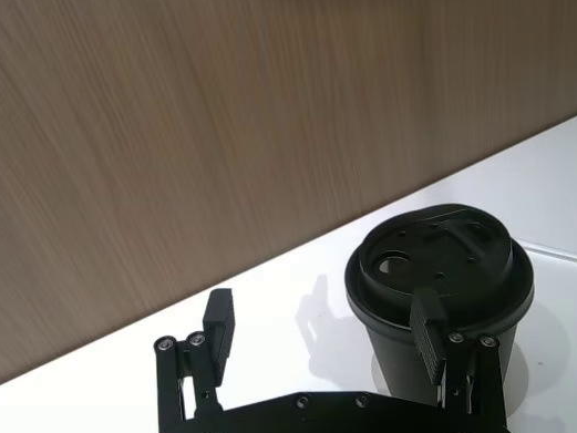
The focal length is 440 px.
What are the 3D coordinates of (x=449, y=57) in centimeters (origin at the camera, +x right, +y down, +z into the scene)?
(15.6, -15.5, 41.5)

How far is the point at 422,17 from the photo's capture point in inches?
15.18

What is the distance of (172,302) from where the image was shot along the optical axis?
39.5cm

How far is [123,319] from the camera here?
1.251 ft

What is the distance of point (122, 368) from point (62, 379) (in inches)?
1.90

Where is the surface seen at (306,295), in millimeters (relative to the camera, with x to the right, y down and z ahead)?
(15, 65, 362)

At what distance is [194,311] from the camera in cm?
37.8

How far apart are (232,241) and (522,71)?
0.363m

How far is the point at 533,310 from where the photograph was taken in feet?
0.957

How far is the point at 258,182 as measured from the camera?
385 millimetres

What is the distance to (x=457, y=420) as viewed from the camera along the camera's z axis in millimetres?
108

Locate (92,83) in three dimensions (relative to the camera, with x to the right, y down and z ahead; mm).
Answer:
(-134, -91, 302)

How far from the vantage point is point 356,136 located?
1.340ft

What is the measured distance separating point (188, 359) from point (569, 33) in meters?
0.538

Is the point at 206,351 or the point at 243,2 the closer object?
the point at 206,351

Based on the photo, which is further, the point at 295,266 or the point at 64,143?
the point at 295,266

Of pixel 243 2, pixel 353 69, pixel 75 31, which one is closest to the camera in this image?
pixel 75 31

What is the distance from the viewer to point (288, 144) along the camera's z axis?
0.383 metres

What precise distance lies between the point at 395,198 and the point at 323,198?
9.0cm

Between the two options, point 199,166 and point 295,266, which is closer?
point 199,166

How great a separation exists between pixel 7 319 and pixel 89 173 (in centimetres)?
13.1

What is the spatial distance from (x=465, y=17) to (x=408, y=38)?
68mm

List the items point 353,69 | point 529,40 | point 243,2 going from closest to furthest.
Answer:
1. point 243,2
2. point 353,69
3. point 529,40
